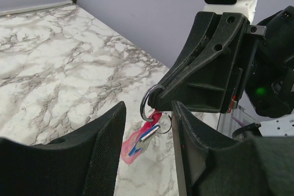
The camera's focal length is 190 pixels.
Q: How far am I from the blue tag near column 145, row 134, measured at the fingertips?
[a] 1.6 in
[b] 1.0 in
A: b
